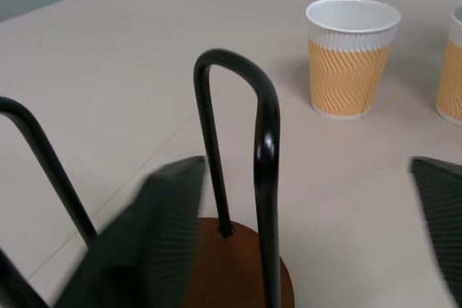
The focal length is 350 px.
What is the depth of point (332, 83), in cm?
28.1
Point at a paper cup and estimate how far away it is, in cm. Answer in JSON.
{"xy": [337, 77], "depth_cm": 27.5}
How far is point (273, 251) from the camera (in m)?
0.10
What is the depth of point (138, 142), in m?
0.28
